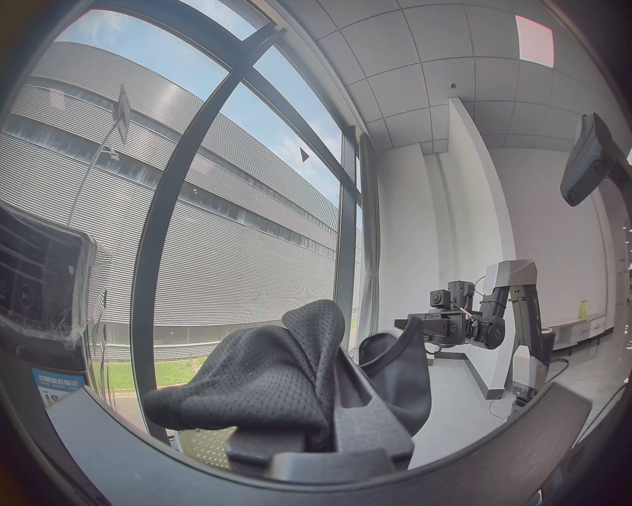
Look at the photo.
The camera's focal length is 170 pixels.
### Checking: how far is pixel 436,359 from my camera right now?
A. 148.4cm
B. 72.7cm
A

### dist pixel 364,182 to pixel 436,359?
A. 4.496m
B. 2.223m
B

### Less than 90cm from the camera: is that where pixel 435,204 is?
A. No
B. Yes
A

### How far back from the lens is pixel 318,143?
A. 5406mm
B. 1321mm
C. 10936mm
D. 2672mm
B

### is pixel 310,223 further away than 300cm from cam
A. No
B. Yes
A

